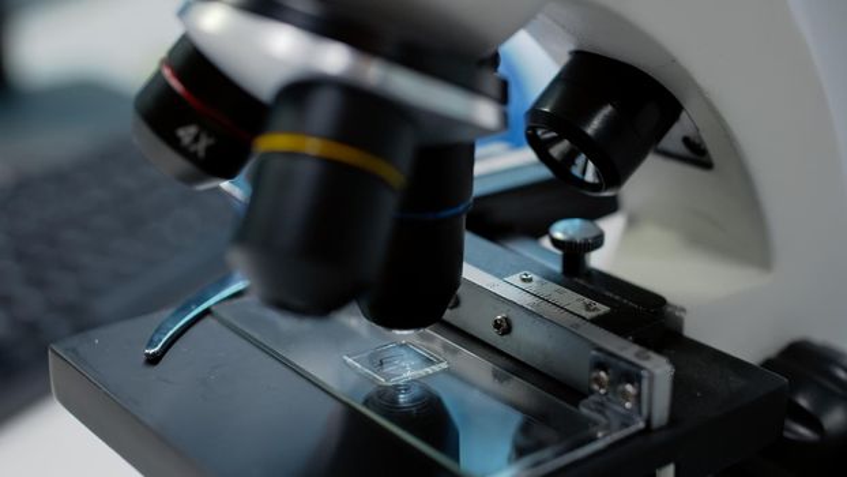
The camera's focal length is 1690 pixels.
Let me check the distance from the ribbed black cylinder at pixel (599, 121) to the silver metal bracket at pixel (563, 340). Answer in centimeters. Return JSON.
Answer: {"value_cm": 4.1}
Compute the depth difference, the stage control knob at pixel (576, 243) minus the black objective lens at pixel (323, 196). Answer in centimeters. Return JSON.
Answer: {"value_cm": 9.4}
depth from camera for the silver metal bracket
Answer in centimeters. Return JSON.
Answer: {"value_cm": 31.3}
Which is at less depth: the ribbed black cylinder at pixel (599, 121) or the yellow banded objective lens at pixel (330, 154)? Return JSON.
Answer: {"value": "yellow banded objective lens"}
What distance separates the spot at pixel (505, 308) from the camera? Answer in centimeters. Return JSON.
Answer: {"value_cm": 32.5}
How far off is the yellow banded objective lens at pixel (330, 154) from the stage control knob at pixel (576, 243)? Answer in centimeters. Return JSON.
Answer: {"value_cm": 10.3}
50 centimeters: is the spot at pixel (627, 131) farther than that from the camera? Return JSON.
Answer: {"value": false}
